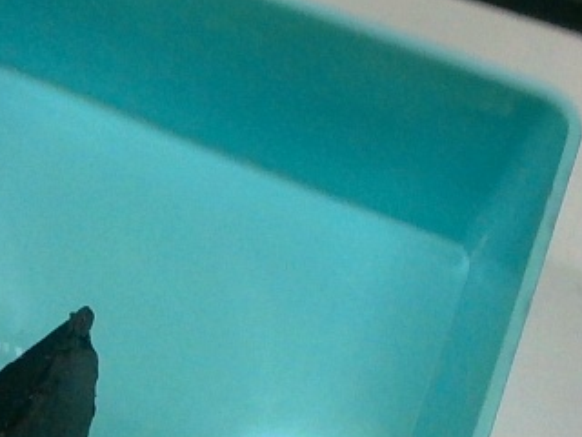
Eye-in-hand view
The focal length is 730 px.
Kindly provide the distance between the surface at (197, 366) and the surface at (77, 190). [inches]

3.6

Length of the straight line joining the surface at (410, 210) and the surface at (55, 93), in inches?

6.5

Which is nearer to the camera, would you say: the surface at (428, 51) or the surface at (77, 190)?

surface at (428, 51)

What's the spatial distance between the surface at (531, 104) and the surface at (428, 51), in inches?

1.4

